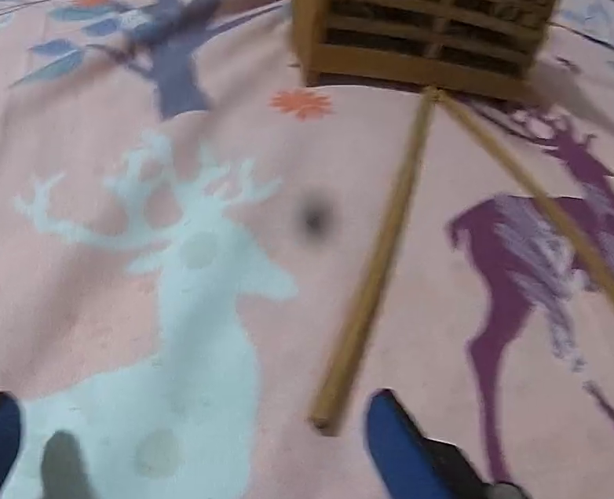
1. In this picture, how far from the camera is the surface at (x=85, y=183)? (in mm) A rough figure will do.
172 mm
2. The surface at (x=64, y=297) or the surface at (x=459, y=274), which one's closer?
the surface at (x=64, y=297)
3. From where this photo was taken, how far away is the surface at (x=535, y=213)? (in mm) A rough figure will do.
220 mm
